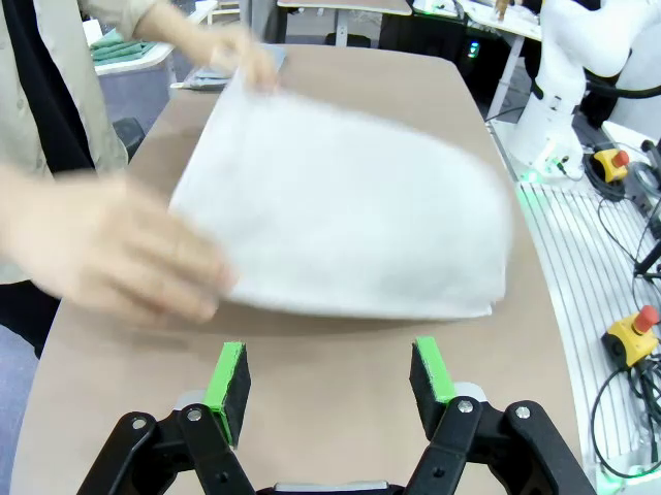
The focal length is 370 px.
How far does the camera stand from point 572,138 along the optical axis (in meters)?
0.718

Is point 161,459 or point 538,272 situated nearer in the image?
point 161,459

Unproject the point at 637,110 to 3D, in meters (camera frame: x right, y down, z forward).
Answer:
(2.229, -1.041, 1.891)

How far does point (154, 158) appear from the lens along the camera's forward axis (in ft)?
1.726

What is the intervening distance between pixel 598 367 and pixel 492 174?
0.375 meters

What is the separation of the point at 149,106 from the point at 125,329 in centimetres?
235.9

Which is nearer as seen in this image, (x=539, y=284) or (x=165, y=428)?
(x=165, y=428)

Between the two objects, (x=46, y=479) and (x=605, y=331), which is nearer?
(x=46, y=479)

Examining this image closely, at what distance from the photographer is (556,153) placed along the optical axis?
72.1 cm

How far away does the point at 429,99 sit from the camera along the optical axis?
26.36 inches

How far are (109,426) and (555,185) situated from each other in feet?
3.033

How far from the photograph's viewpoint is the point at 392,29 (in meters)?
1.789

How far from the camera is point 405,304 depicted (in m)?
0.360

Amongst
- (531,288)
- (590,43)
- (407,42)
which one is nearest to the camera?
(531,288)

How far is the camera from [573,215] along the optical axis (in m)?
0.705

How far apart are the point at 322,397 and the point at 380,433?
0.064 meters

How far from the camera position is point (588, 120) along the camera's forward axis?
2.437 m

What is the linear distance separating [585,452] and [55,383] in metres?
0.701

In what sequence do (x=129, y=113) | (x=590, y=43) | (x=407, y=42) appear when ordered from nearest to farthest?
(x=590, y=43) → (x=407, y=42) → (x=129, y=113)

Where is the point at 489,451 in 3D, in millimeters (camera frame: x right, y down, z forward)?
(48, 60, 96)

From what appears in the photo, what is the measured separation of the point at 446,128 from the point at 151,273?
1.831 ft

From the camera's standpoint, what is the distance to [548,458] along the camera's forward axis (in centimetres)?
7.4

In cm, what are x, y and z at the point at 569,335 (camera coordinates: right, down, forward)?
(40.4, 13.6, 53.1)
